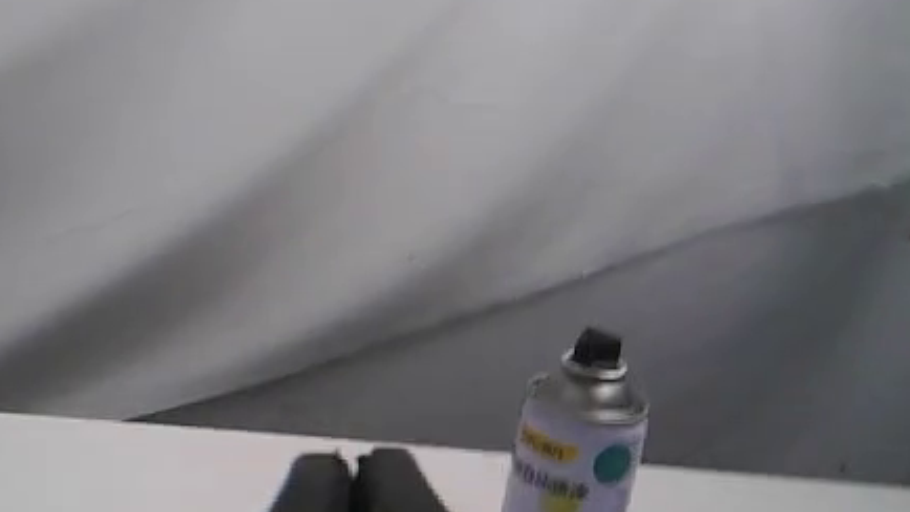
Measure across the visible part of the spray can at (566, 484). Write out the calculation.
Real span ≈ 5.8 cm
Edges: (508, 471), (629, 499)
Span in the image = √((629 − 508)² + (499 − 471)²) = 124 px
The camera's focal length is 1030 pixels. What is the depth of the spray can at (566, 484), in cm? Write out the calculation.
Distance from the camera = focal length × real span ÷ span in the image = 1030 × 5.8 ÷ 124 = 48.2 cm
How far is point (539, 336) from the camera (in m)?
1.030
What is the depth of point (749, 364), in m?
1.059
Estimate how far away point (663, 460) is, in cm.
108.7
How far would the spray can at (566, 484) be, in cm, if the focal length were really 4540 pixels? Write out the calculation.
Distance from the camera = focal length × real span ÷ span in the image = 4540 × 5.8 ÷ 124 = 212.4 cm
